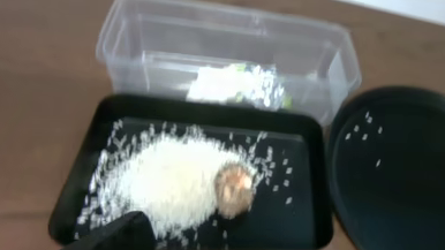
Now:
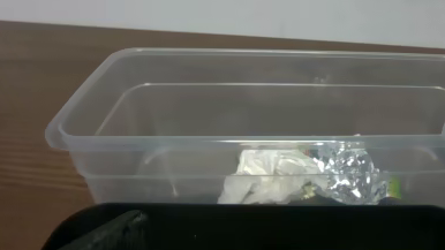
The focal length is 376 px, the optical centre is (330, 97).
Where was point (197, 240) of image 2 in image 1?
[175, 116]
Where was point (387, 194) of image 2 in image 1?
[282, 106]
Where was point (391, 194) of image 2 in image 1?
[284, 106]
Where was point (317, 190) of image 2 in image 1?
[244, 98]
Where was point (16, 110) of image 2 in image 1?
[26, 12]
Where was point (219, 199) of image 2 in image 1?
[188, 96]
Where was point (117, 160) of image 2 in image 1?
[134, 70]
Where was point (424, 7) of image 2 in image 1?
out of view
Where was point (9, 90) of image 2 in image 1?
out of view
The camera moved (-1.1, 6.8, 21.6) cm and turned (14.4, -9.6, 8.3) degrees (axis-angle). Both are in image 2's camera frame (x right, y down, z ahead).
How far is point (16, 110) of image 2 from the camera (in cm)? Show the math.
In image 1: (26, 12)
Lens distortion: too large to triangulate
Estimated depth ~ 40.5 cm
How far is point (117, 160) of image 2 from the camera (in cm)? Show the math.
In image 1: (134, 70)
Lens distortion: small
With the camera's turn undone = (134, 70) rotated by (-14.4, 9.6, -8.3) degrees = (210, 187)
Parallax in x = 210 - 117 = 93 px
Pixels from centre = 210 - 330 = -120 px
Depth = (focal length * move right - pixels from centre * move ahead) / parallax = (376 * (-1.1) - (-120) * 21.6) / 93 = (-413.6 - (-2592)) / 93 = 2178.4 / 93 = 23.4 cm
